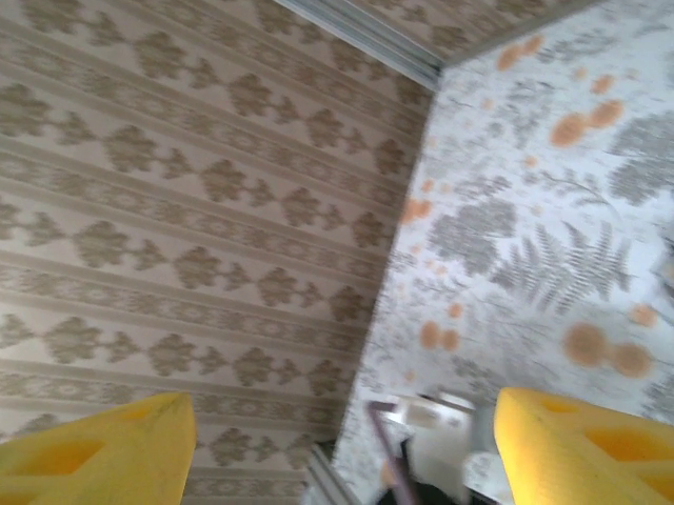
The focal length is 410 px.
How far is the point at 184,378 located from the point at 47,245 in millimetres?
274

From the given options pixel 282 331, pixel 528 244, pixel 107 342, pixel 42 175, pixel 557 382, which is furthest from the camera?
pixel 282 331

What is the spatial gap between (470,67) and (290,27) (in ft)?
0.974

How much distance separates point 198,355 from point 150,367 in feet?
0.236

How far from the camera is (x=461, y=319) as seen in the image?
0.526 meters

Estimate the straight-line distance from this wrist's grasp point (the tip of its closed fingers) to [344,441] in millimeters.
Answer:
652

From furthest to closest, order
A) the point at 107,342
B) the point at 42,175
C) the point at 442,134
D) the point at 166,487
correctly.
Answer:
the point at 442,134 → the point at 107,342 → the point at 42,175 → the point at 166,487

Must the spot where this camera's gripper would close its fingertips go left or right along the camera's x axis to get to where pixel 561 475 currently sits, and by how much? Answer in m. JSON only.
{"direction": "right", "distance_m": 0.036}

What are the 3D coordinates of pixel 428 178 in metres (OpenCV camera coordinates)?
(0.143, -0.120, 0.669)

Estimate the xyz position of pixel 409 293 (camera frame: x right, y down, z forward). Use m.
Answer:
(0.106, 0.063, 0.633)

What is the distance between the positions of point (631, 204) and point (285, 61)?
1.742ft

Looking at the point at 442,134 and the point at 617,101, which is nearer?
the point at 617,101

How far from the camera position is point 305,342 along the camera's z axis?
0.733 meters

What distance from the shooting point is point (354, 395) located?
0.692m

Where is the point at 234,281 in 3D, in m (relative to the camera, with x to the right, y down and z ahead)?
(-0.171, 0.047, 0.666)

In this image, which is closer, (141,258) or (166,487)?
(166,487)

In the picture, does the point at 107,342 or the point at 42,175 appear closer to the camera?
the point at 42,175

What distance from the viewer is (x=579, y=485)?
2.48 inches

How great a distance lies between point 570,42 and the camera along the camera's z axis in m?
0.488

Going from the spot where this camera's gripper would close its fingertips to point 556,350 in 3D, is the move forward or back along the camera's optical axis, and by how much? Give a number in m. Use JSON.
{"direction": "forward", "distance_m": 0.313}

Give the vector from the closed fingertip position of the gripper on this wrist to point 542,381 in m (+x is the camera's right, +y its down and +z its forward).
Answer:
(0.202, 0.094, 0.317)

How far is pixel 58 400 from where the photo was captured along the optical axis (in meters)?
0.571

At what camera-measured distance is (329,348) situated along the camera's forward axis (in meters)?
0.755

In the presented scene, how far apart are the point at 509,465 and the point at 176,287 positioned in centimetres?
61.2

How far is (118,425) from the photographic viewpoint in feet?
0.244

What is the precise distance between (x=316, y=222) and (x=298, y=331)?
0.639 feet

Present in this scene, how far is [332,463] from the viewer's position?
2.289 feet
